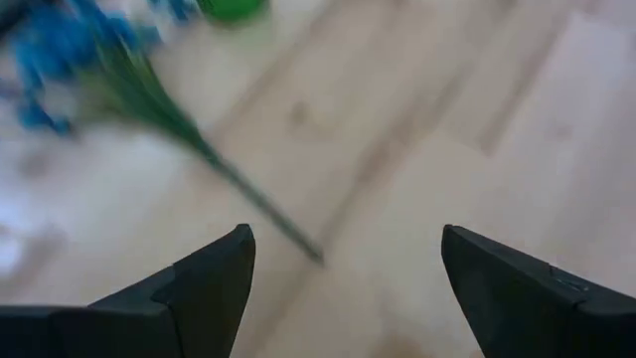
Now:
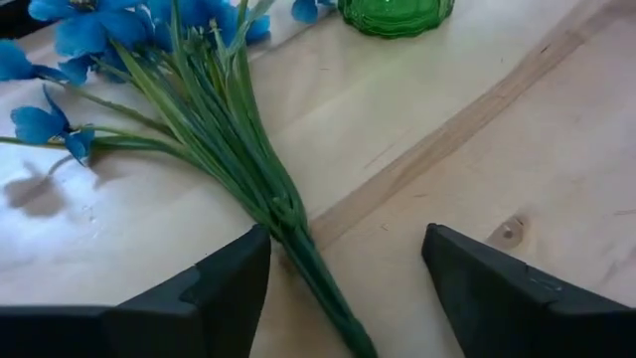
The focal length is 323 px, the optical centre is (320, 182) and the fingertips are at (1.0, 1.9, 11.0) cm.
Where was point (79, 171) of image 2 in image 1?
[65, 148]
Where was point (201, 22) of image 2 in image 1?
[116, 41]
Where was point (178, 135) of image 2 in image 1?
[121, 111]
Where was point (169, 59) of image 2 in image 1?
[101, 66]
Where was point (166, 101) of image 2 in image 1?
[108, 93]
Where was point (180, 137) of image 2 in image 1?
[123, 112]
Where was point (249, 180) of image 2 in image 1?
[169, 124]
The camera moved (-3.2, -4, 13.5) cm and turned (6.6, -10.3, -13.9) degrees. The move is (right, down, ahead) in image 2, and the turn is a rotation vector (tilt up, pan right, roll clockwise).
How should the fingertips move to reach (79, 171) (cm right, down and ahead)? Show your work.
In image 1: (65, 148)
Lens distortion: small
Without the rotation = (65, 148) rotated by (-6.6, 10.3, 13.9) degrees = (160, 140)
Disparity in x = 160 - 79 = 81 px
Pixels from centre = 160 - 320 = -160 px
Depth = (focal length * move right - pixels from centre * move ahead) / disparity = (323 * (-3.2) - (-160) * 13.5) / 81 = (-1033.6 - (-2160)) / 81 = 1126.4 / 81 = 13.9 cm
Right of the camera ≈ -10.5 cm
Down from the camera ≈ -0.5 cm
From the fingertips = (right, down, depth) - fingertips = (-10.5, -0.5, 13.9) - (1.0, 1.9, 11.0) = (-11.5, -2.4, 2.9) cm
If I closed now, would that point be between the fingertips? no
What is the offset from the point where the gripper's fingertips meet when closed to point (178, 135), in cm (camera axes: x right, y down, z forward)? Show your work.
In image 1: (121, 111)
Lens distortion: small, but the point shifts too little to triangulate reliably
Estimated depth ≈ 12.8 cm
Right of the camera = (x - centre x) * depth / focal length = (178 - 320) * 12.8 / 323 = -5.6 cm
Down from the camera = (y - centre y) * depth / focal length = (135 - 182) * 12.8 / 323 = -1.9 cm
From the fingertips = (right, down, depth) - fingertips = (-5.6, -1.9, 12.8) - (1.0, 1.9, 11.0) = (-6.6, -3.8, 1.8) cm
If I closed now, would that point be between the fingertips? no
